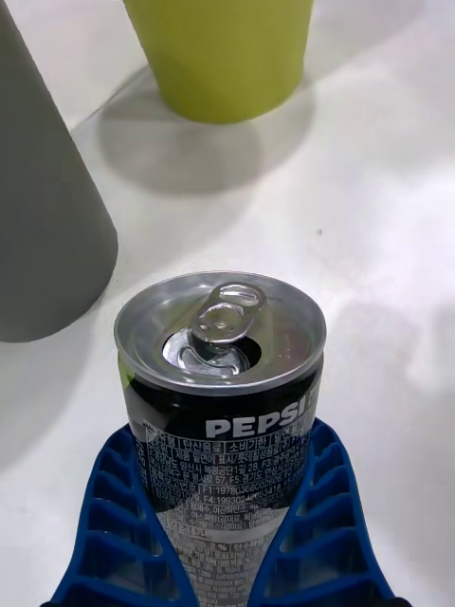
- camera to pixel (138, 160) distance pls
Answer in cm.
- Approximately 36.9 centimetres.
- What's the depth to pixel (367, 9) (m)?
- Roughly 0.418 metres.
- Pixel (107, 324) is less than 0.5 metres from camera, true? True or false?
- true
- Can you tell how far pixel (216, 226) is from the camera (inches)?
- Approximately 12.8 inches.
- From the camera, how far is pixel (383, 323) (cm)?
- Depth: 26.9 centimetres.
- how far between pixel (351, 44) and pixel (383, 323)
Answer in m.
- The distance is about 0.323 metres.
